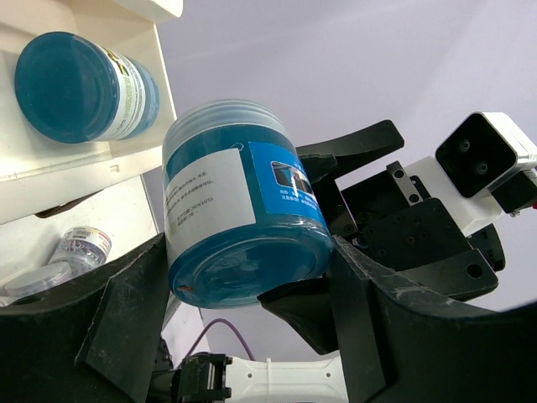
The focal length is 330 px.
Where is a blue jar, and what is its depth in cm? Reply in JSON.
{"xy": [247, 232], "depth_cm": 10.8}
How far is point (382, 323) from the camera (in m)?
0.080
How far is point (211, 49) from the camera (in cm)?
66.3
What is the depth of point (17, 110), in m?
0.200
